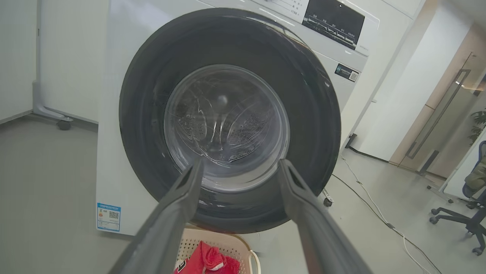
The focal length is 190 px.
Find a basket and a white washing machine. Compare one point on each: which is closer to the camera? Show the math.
Basket: pixel (233, 247), depth ~ 57.6 cm
White washing machine: pixel (225, 69), depth ~ 39.3 cm
Comparison: 39.3 < 57.6
Closer to the camera: white washing machine
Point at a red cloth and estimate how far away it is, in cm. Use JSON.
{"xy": [206, 260], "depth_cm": 46.1}
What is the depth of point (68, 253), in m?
0.49
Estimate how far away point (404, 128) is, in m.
3.11
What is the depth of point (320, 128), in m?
0.35
